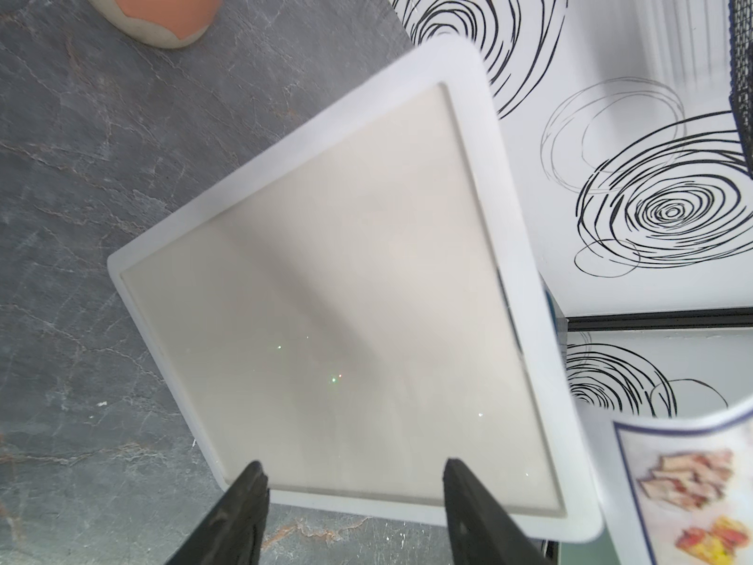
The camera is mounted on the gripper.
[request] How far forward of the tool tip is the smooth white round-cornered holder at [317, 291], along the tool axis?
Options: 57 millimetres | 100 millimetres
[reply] 57 millimetres
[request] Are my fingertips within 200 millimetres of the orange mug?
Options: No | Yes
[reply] No
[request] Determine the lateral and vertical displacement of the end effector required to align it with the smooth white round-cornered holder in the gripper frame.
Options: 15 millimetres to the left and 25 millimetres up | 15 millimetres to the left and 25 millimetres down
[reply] 15 millimetres to the left and 25 millimetres up
